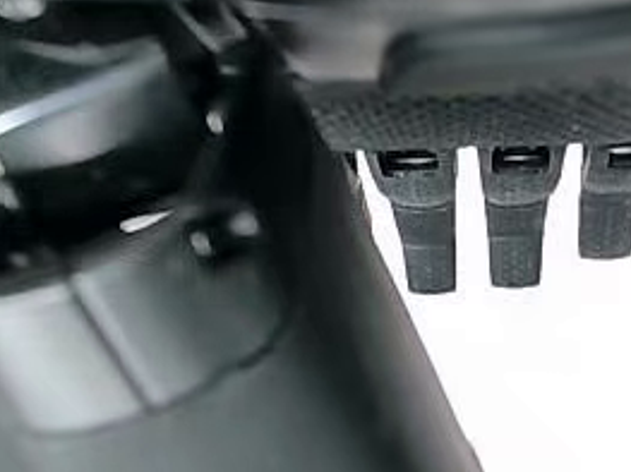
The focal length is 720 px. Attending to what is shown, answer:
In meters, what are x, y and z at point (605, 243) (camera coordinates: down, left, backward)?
(0.001, -0.065, -0.159)

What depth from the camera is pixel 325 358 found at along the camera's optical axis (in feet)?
0.196

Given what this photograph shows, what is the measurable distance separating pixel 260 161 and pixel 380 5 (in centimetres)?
1.4

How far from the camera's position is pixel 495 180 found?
0.135 meters

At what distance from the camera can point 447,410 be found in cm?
7.5

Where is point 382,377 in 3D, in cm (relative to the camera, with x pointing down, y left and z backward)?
(1.3, -0.6, -6.4)

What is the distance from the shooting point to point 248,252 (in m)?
0.055

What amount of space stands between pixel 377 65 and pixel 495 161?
0.073 m

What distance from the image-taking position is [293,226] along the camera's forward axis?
0.192ft

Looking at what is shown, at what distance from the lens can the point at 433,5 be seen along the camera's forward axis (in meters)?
0.051

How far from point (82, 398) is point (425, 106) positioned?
0.145 ft

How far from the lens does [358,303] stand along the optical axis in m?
0.063

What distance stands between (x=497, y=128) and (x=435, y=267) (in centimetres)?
9.1

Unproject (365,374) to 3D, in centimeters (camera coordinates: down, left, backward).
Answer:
(1.2, -0.4, -6.3)

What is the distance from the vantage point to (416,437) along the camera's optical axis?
68mm

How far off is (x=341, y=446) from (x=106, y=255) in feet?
0.083

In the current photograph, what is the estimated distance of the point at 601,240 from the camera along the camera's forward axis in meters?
0.158
